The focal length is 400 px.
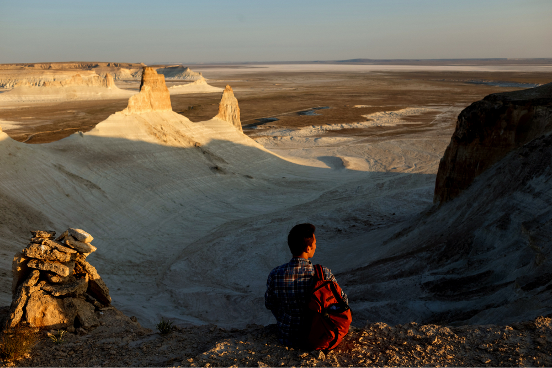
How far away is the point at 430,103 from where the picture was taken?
63.0 meters

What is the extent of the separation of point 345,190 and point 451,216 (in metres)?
10.3

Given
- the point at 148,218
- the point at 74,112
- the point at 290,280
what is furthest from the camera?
the point at 74,112

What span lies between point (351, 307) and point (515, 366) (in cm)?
449

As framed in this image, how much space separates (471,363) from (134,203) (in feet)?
48.7

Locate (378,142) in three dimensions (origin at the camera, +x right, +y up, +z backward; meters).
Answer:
(9.13, 3.74, -35.84)

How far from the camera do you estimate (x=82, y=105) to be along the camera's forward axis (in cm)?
6675

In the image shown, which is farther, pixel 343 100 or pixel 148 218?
pixel 343 100

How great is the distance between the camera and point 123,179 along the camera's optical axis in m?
17.5

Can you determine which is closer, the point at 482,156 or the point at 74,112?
the point at 482,156

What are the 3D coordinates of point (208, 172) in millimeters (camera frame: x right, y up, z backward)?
(-3524, 580, -21125)

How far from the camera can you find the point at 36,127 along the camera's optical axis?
45.3 m

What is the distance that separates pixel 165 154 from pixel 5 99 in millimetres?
64946

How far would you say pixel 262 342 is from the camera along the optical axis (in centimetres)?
439

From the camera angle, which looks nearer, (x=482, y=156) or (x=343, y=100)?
(x=482, y=156)

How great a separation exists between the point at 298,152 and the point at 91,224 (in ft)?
68.0

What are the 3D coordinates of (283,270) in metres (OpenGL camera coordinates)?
(0.07, -0.86, -4.01)

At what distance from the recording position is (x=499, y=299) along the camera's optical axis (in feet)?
20.5

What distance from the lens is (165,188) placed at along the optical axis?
18391 millimetres

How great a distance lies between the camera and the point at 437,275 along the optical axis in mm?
8133

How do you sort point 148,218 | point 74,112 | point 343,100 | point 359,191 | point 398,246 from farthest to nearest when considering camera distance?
point 343,100 → point 74,112 → point 359,191 → point 148,218 → point 398,246

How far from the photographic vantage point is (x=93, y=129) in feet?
63.8

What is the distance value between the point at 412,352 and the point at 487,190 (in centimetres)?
718
